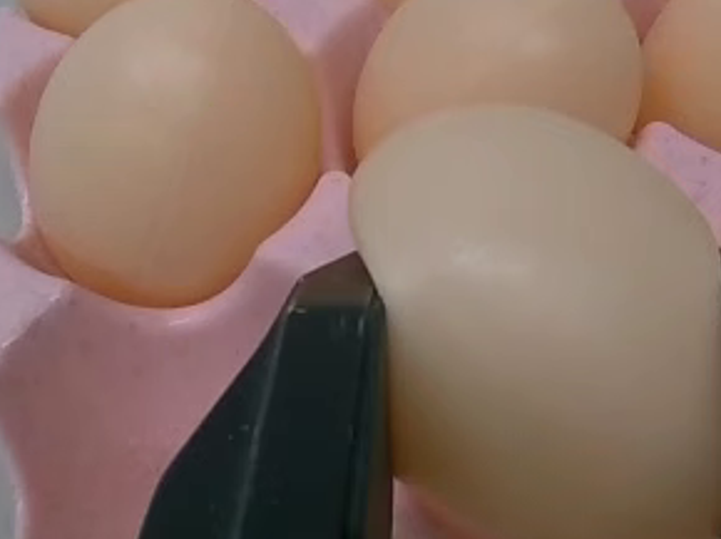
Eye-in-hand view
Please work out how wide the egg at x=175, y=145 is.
0.042 m

